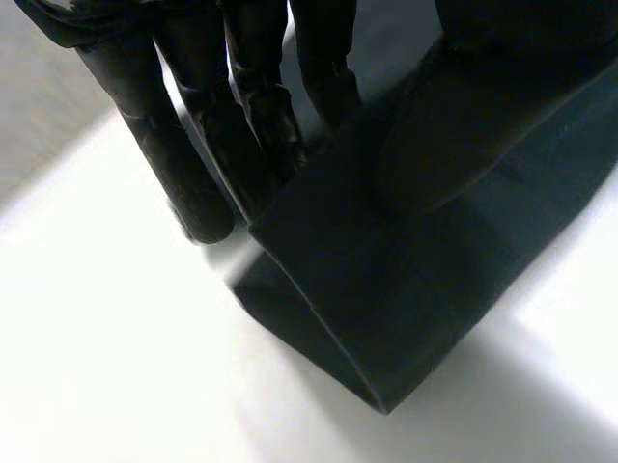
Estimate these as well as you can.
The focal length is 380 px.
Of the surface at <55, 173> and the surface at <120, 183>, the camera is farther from the surface at <55, 173>.
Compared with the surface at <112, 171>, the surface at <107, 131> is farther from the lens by 9 centimetres.
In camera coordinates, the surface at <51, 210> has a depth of 56 centimetres.
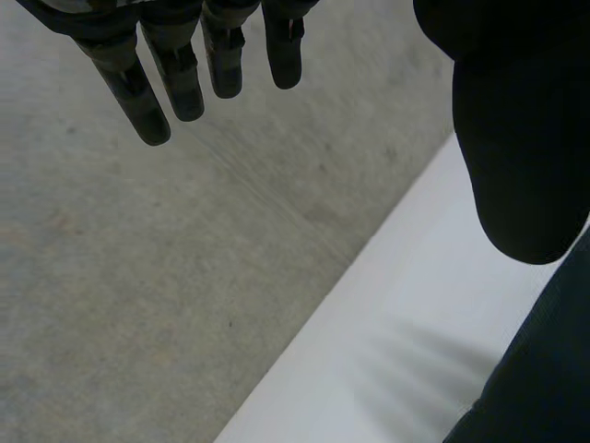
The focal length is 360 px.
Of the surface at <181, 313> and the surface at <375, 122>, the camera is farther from the surface at <375, 122>.
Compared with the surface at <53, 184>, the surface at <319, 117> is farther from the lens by 11 centimetres.
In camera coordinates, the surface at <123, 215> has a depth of 57 centimetres.
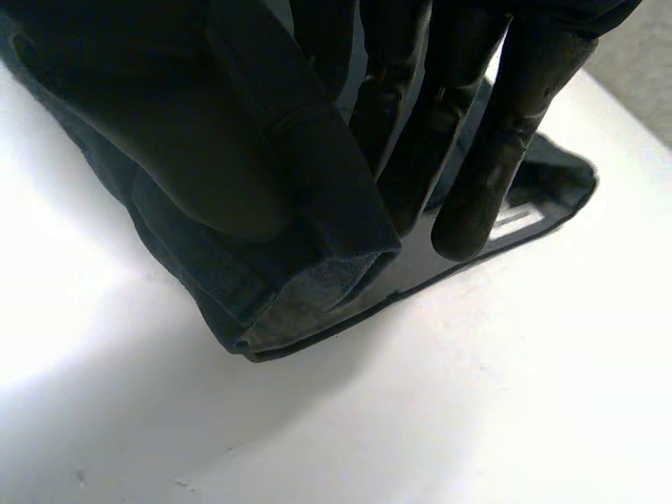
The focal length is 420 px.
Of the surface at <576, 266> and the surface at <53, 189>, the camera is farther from the surface at <576, 266>.
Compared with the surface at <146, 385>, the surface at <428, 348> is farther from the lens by 6 centimetres.
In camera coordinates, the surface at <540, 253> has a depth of 31 centimetres.
